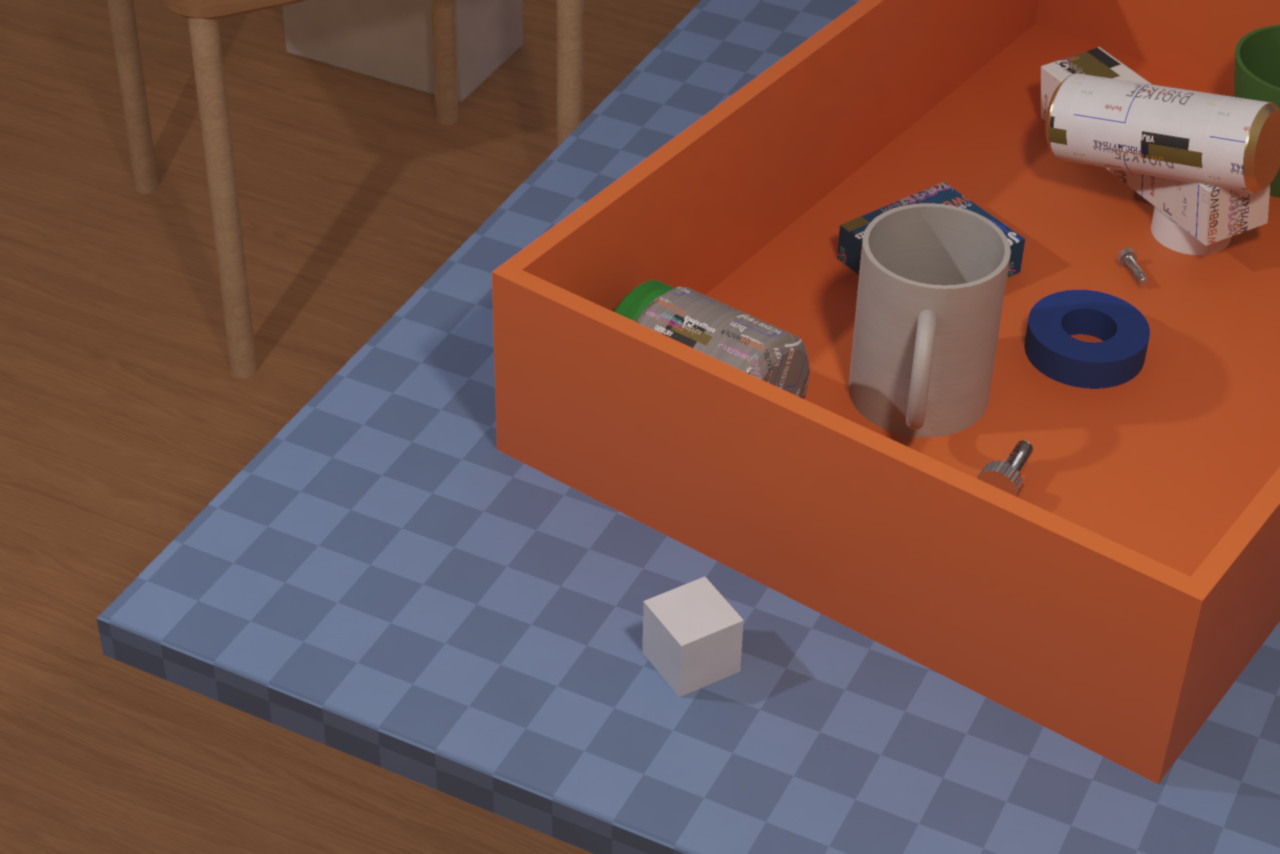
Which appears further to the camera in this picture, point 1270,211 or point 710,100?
point 710,100

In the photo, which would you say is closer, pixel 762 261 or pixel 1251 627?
pixel 1251 627

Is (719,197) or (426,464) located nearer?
(426,464)

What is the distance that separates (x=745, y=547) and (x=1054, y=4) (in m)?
0.606

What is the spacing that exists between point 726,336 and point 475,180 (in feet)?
5.153

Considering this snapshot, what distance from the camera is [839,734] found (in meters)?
1.108

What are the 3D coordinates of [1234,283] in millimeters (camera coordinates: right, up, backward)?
(358, 87, -1392)

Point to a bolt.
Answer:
(1130, 262)

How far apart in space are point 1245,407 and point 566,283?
0.392 meters

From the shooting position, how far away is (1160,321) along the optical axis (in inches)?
53.60

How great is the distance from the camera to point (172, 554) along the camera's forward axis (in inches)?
47.10

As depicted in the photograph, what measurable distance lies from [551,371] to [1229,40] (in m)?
0.601

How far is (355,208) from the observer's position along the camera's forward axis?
2700 mm

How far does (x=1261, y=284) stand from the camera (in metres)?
1.392

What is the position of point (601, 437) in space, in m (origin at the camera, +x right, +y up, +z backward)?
(-0.020, -0.005, -1.205)

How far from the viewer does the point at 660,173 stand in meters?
1.270

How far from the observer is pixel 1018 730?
111.2 cm

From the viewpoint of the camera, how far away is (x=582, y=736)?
110.4cm
